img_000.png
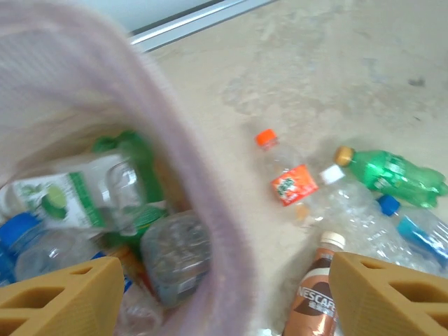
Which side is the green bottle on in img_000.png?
right
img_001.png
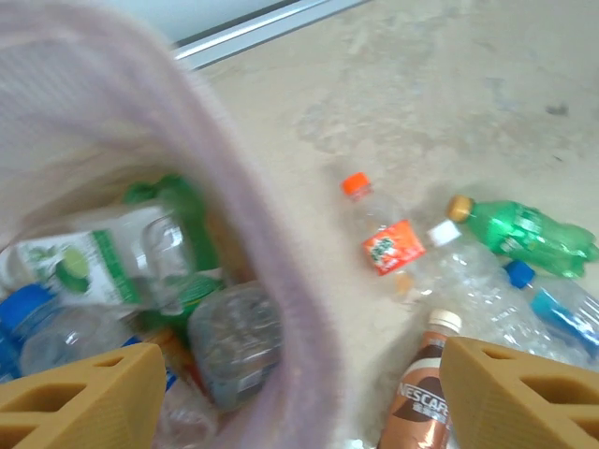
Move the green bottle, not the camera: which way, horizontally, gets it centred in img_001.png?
left
